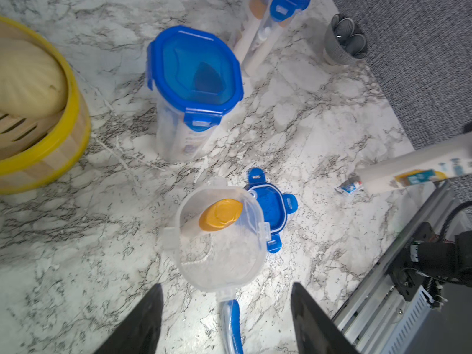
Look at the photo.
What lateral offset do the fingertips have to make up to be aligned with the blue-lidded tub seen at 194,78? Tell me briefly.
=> Roughly 2.5 cm to the left.
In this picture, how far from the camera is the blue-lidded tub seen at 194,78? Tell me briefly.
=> About 17.1 cm from the camera.
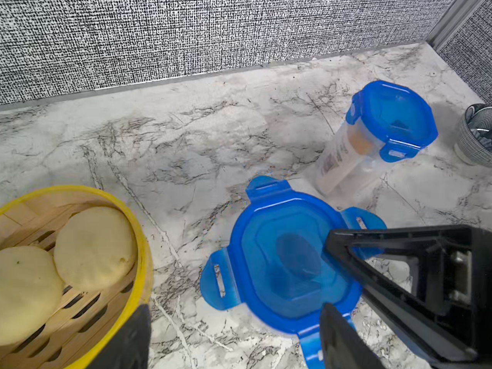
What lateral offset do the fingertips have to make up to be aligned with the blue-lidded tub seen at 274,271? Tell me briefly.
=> Roughly 2.7 cm to the right.
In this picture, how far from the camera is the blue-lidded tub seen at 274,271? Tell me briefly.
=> About 15.9 cm from the camera.
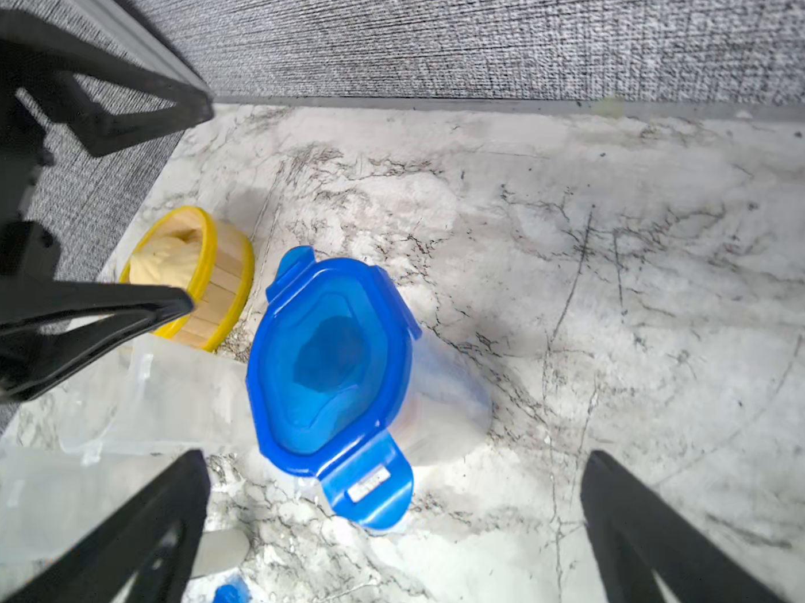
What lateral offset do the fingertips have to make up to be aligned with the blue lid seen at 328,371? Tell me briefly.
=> Roughly 3.1 cm to the left.
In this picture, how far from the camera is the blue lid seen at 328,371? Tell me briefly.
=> About 16.9 cm from the camera.
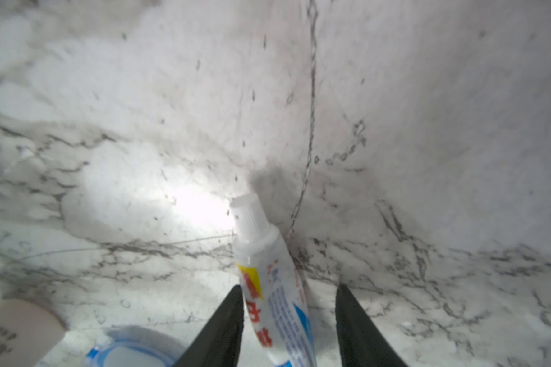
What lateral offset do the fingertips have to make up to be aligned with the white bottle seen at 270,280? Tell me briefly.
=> Roughly 0.8 cm to the left.
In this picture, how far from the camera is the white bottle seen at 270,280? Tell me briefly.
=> About 7.9 cm from the camera.
